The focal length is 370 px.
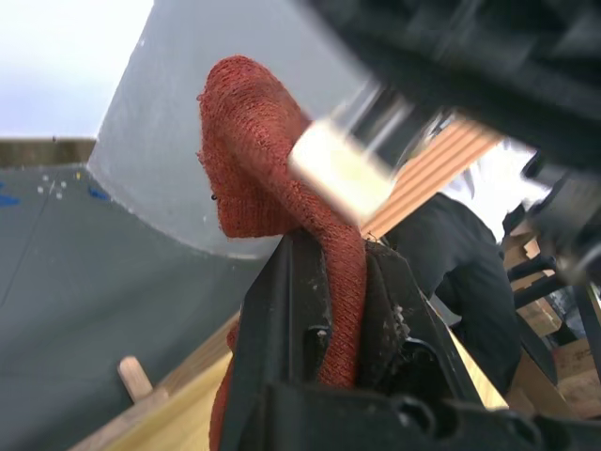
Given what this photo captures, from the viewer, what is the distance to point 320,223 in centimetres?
7.3

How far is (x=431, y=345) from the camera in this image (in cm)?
6.0

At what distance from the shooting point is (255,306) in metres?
0.07

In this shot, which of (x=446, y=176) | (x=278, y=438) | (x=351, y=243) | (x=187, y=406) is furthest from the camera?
(x=446, y=176)

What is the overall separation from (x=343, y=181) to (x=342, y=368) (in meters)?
0.04

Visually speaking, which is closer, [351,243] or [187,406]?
[351,243]

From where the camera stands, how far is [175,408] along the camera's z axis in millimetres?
270

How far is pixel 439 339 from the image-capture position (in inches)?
2.42

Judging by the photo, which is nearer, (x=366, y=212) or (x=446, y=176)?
(x=366, y=212)

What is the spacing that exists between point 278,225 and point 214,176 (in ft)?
0.07

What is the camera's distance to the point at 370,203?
7.6 centimetres

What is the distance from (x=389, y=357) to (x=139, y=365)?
0.82 m

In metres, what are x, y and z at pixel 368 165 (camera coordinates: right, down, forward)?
(0.014, -0.013, 0.077)

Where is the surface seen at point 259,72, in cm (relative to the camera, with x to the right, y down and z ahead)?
(-0.9, -3.5, 8.2)

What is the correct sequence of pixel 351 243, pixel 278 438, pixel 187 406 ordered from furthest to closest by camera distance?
pixel 187 406
pixel 351 243
pixel 278 438

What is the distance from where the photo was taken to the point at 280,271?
70 millimetres

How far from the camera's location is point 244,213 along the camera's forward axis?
91mm

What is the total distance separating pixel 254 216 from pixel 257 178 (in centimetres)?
1.4

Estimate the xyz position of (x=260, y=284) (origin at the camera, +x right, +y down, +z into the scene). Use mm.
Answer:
(-7, 11, 71)

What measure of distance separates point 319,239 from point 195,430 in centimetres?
24.5

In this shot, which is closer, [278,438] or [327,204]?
[278,438]

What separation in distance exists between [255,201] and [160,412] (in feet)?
0.79

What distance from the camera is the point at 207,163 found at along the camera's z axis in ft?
0.30
